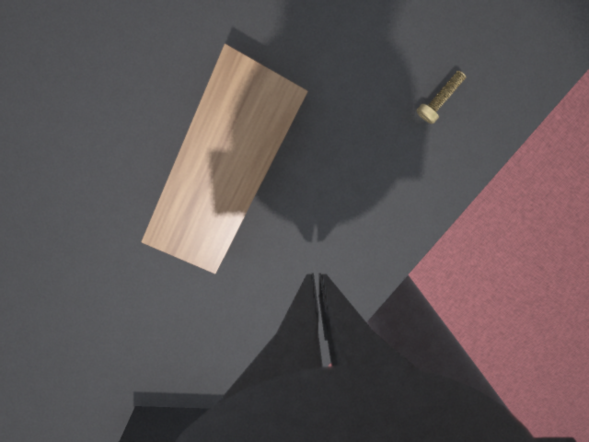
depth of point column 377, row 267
0.183 meters
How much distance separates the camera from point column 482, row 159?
0.166 meters
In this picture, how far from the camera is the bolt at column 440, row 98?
0.150 meters
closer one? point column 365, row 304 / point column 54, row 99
Point column 54, row 99
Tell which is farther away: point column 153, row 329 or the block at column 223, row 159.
Point column 153, row 329
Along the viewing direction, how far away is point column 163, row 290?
0.181 meters
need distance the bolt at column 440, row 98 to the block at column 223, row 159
0.096 meters
